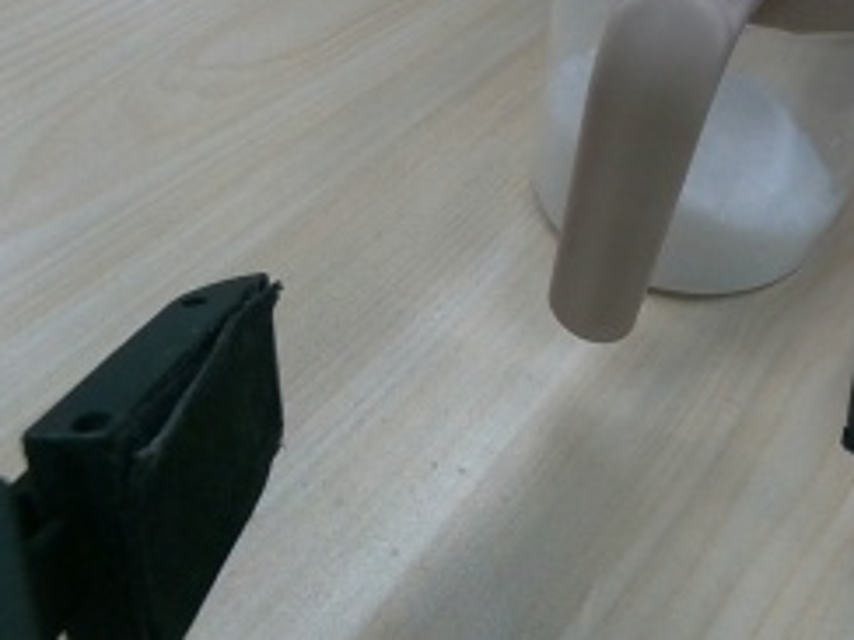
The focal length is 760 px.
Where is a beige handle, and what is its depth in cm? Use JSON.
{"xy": [670, 40], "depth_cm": 10.7}
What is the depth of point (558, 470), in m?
0.155
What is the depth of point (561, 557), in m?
0.144
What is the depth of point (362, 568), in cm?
14.1
